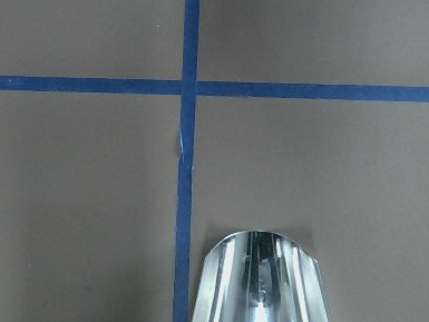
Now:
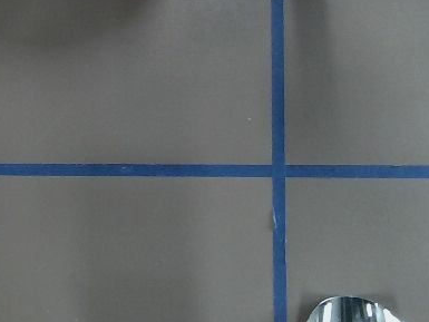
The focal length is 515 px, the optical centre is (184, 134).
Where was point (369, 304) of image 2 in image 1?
[279, 240]
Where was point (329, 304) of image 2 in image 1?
[233, 240]
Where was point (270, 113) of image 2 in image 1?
[181, 19]
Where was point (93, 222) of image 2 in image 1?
out of view
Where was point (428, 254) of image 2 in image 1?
[352, 186]
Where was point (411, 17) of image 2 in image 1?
out of view
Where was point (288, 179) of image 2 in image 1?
[198, 98]
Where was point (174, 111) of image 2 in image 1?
[70, 15]
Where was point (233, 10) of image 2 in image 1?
out of view
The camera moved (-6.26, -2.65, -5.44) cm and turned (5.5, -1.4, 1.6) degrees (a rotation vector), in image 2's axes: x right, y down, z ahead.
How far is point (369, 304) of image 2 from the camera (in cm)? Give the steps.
Same point in image 1: (279, 240)
Lens distortion: small
With the camera's turn undone = (279, 240) rotated by (-5.5, 1.4, -1.6) degrees = (298, 290)
Disparity in x = 298 - 369 = -71 px
Pixels from centre = 298 - 184 = 114 px
Depth = (focal length · move right - pixels from centre · move ahead) / disparity = (515 · (-6.26) - 114 · (-5.44)) / (-71) = (-3223.9 - (-620.16)) / (-71) = -2603.74 / (-71) = 36.7 cm
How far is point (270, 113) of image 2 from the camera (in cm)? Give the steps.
Same point in image 1: (181, 19)
Lens distortion: small
With the camera's turn undone = (181, 19) rotated by (-5.5, 1.4, -1.6) degrees = (191, 70)
Disparity in x = 191 - 270 = -79 px
Pixels from centre = 191 - 184 = 7 px
Depth = (focal length · move right - pixels from centre · move ahead) / disparity = (515 · (-6.26) - 7 · (-5.44)) / (-79) = (-3223.9 - (-38.08)) / (-79) = -3185.82 / (-79) = 40.3 cm
